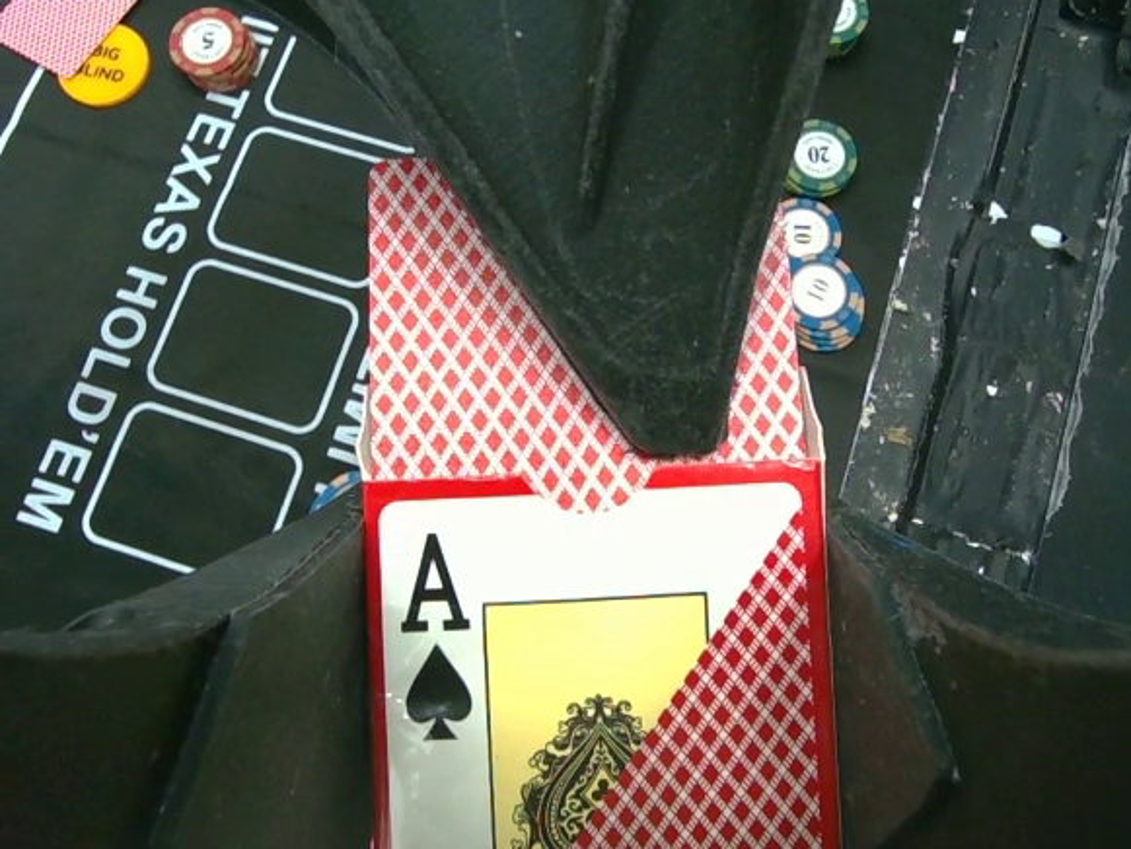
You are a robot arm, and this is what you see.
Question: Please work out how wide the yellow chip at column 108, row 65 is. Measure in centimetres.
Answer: 4.7 centimetres.

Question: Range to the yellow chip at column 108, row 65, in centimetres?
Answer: 41.1 centimetres.

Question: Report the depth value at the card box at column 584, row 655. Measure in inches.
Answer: 4.0 inches.

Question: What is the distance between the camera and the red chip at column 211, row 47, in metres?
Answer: 0.399 metres.

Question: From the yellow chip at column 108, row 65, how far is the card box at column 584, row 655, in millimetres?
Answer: 461 millimetres.

